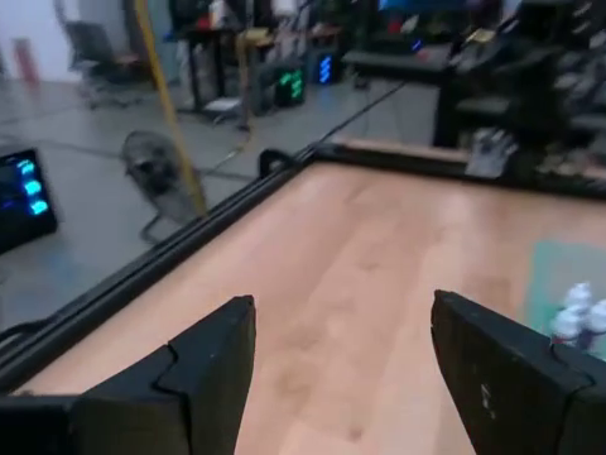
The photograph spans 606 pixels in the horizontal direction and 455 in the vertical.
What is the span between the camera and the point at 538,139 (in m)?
0.650

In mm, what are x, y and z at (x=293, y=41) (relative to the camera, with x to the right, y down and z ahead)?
(-106, -2045, 4499)

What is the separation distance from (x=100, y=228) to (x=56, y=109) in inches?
118.37

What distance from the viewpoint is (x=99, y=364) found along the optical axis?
335 millimetres

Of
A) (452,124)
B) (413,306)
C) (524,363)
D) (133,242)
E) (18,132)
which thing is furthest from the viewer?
(18,132)

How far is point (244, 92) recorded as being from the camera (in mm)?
4403

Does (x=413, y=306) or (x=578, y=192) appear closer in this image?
(x=413, y=306)

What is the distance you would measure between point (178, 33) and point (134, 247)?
2.579 m

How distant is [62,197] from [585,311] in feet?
10.328

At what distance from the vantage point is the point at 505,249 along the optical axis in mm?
505

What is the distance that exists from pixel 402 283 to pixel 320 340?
0.127 meters

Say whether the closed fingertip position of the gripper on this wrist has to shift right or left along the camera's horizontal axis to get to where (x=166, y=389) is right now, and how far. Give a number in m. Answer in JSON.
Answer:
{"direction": "left", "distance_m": 0.030}

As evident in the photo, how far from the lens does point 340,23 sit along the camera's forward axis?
459.9 centimetres

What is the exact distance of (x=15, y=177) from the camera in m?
2.279

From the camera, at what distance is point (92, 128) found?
424.3cm

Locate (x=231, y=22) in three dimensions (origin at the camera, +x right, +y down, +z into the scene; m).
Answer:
(-0.686, -1.968, 3.924)

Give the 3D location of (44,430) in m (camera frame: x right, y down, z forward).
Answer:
(-0.022, 0.017, 0.035)

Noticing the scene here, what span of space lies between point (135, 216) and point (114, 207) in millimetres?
228

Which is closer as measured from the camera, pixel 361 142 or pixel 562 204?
pixel 562 204

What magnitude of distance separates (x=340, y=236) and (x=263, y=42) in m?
4.063

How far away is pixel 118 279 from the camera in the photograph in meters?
0.419

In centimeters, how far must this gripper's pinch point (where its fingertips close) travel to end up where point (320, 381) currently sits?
23.7

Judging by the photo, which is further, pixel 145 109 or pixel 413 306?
pixel 145 109

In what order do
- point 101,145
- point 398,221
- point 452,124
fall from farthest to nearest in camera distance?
point 101,145 > point 452,124 > point 398,221

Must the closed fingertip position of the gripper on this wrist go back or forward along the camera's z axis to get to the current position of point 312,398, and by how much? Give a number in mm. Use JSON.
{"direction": "forward", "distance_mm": 199}

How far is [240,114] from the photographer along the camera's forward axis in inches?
179.80

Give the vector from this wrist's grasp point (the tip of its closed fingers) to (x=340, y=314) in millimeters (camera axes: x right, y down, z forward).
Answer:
(26, 64, 288)
